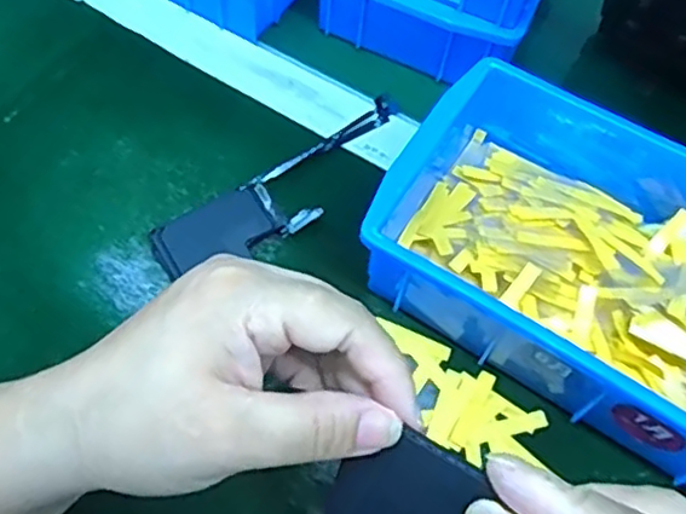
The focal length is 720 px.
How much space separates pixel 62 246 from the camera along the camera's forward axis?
0.372m

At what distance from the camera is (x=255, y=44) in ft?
1.491

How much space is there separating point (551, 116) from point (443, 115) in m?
0.086

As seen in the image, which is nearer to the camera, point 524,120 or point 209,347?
point 209,347

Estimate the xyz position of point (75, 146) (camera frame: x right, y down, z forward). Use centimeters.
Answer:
(-15.6, -6.4, 40.2)

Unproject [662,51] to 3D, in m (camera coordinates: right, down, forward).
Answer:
(0.203, -0.133, 0.460)

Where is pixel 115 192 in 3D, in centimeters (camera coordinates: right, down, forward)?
(-12.7, -3.6, 39.1)

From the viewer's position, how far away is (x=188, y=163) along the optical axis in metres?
0.407

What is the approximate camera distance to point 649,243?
1.271 ft

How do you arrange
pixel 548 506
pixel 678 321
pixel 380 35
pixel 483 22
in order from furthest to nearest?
pixel 380 35, pixel 483 22, pixel 678 321, pixel 548 506

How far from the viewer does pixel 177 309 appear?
217 millimetres

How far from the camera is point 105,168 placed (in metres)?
0.399

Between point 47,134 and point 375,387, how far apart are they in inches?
10.79

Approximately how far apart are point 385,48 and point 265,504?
277mm

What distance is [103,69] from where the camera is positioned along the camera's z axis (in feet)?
1.416

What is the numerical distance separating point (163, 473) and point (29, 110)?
0.939 feet

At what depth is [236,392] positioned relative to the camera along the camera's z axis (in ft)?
0.700

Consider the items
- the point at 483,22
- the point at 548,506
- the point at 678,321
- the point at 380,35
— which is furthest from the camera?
the point at 380,35

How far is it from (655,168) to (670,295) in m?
0.072

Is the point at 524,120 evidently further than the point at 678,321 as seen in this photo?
Yes

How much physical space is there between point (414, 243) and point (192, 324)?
7.14 inches

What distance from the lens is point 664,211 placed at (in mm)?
388

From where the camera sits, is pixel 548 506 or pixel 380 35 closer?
pixel 548 506
